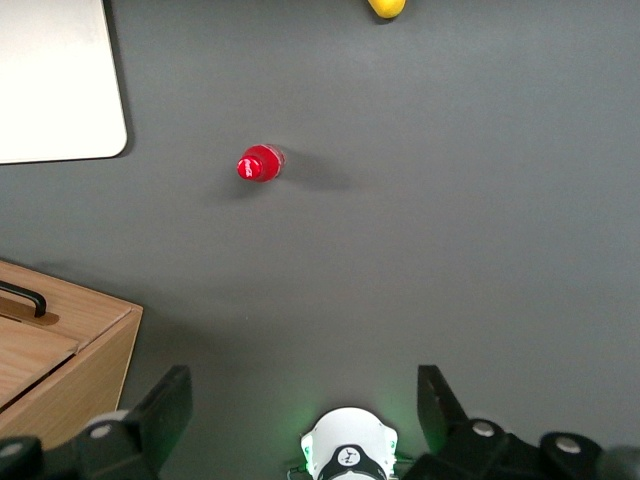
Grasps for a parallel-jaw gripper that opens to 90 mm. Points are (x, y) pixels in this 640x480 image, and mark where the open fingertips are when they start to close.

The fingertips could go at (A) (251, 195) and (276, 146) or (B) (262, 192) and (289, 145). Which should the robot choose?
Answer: A

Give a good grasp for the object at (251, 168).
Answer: [[249, 144], [270, 186]]

